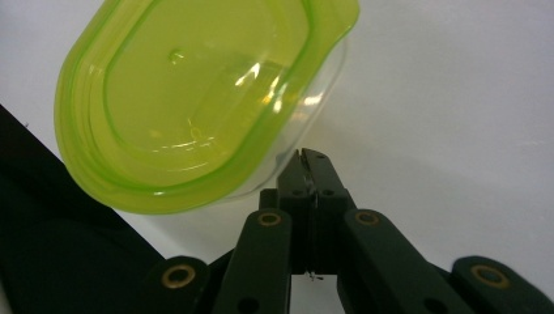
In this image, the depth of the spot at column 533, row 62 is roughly 12.0cm.
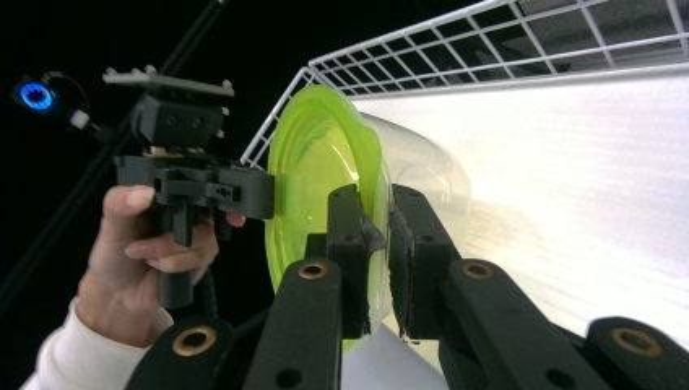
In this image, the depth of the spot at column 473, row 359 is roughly 6.5cm.
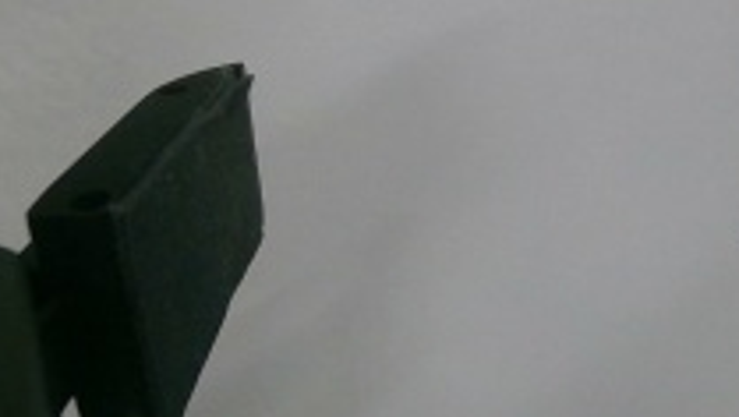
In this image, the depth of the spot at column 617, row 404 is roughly 16.8cm.
